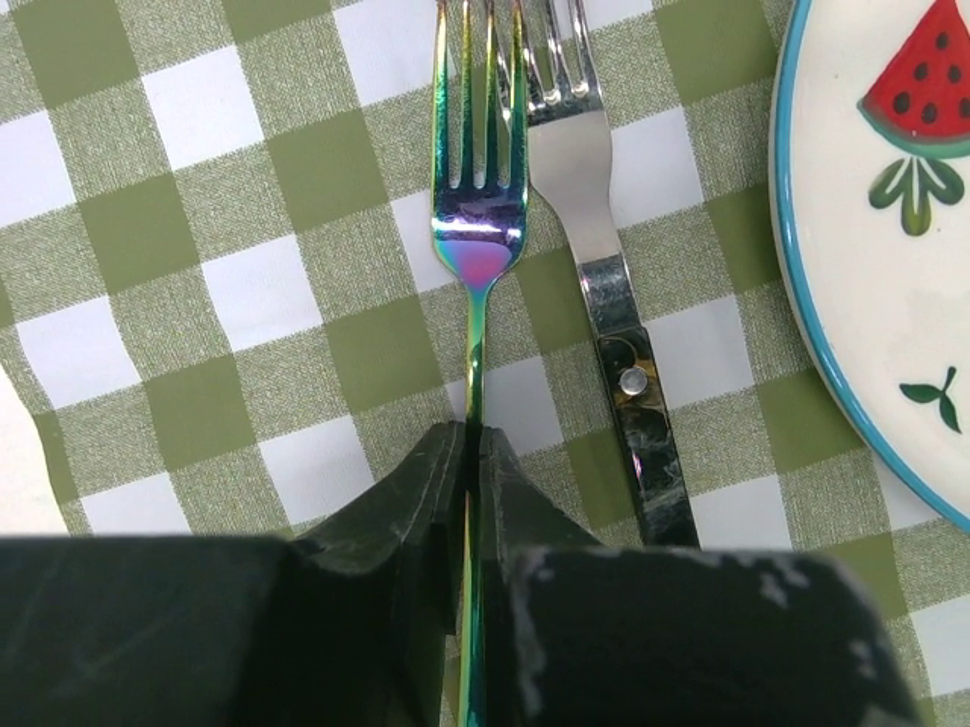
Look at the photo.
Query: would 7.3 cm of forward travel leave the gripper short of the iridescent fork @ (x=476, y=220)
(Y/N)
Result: N
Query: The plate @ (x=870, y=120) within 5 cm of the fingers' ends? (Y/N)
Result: N
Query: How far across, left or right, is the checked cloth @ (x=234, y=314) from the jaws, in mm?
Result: About 61 mm left.
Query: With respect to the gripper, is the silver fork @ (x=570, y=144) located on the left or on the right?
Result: Right!
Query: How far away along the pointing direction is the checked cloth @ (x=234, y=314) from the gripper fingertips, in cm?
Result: Approx. 2.2 cm.
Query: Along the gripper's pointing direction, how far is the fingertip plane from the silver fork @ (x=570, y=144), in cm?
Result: I'd say 5.1 cm.
